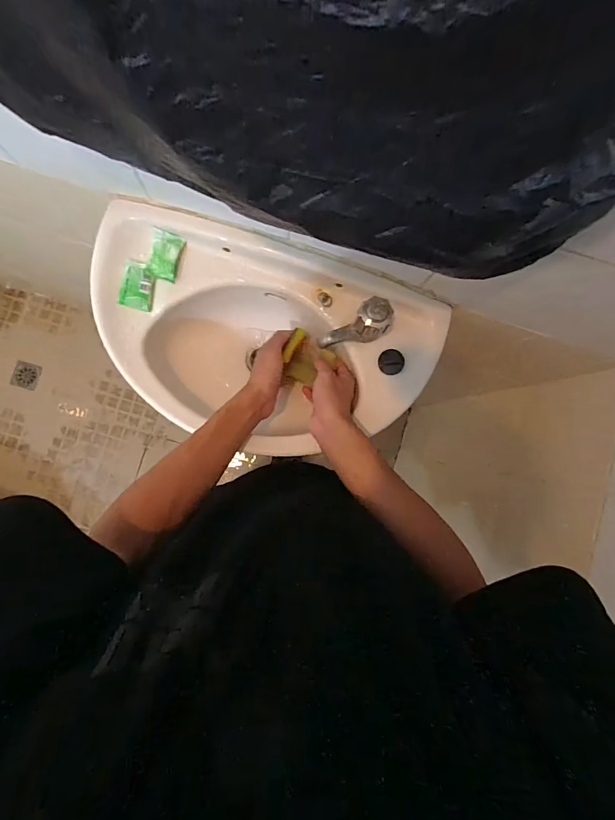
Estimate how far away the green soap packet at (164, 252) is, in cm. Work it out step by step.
Endpoints: (170, 232), (160, 280)
Actual span ≈ 7.0 cm
Span in the image = √((170 − 160)² + (280 − 232)²) = 49 px
Focal length ≈ 390 px
Depth = focal length × actual span / span in the image = 390 × 7.0 / 49 = 55.7 cm
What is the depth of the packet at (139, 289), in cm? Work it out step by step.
Endpoints: (136, 261), (136, 310)
Actual span ≈ 6.9 cm
Span in the image = 310 − 261 = 49 px
Depth = focal length × actual span / span in the image = 390 × 6.9 / 49 = 54.9 cm
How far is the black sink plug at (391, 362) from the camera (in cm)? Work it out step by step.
Endpoints: (377, 362), (405, 362)
Actual span ≈ 4.1 cm
Span in the image = 405 − 377 = 28 px
Depth = focal length × actual span / span in the image = 390 × 4.1 / 28 = 57.1 cm
